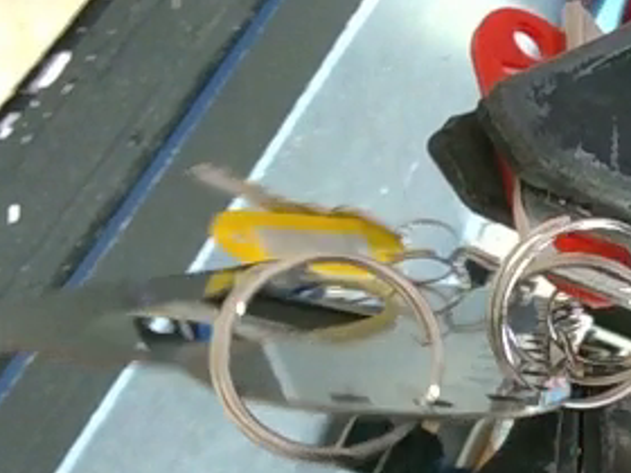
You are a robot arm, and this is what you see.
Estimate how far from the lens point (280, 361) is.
Approx. 17.7 centimetres.
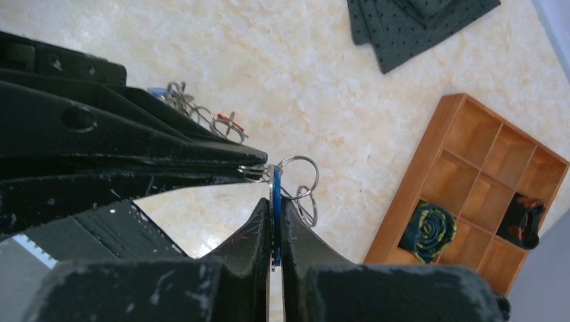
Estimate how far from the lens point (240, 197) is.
Approx. 42.3 centimetres.
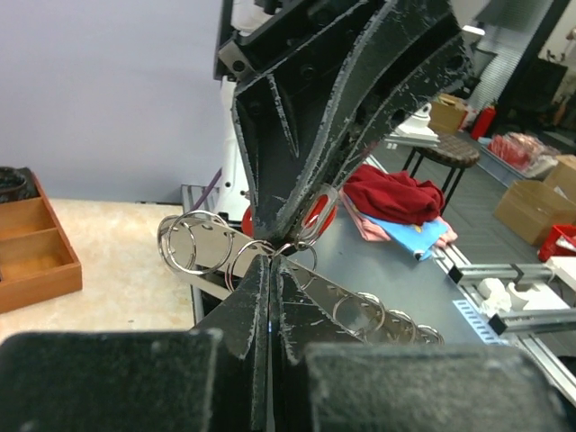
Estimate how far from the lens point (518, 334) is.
Approx. 68.8 centimetres.
